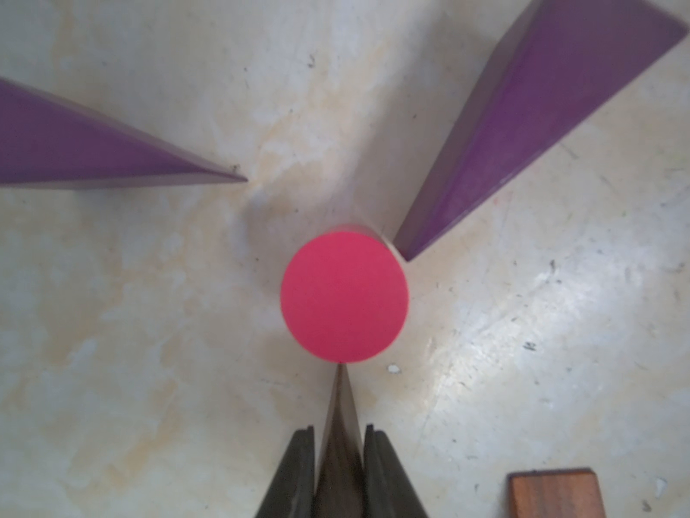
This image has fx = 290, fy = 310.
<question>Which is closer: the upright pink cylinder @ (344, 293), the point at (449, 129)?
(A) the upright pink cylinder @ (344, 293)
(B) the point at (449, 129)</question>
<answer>(A)</answer>
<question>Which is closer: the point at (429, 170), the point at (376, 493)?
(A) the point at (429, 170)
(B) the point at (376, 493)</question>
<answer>(B)</answer>
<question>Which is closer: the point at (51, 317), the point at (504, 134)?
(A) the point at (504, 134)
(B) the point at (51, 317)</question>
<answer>(A)</answer>
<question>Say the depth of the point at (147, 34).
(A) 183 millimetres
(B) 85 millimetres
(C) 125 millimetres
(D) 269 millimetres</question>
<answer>(B)</answer>
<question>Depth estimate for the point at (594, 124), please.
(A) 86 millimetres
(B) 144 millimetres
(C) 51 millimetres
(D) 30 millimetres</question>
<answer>(A)</answer>
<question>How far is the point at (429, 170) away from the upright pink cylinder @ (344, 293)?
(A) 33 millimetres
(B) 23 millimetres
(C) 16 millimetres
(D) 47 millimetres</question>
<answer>(D)</answer>
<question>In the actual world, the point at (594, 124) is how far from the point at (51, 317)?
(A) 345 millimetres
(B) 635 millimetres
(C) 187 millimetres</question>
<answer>(C)</answer>
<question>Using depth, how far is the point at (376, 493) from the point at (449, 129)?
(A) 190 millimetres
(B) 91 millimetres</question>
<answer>(B)</answer>
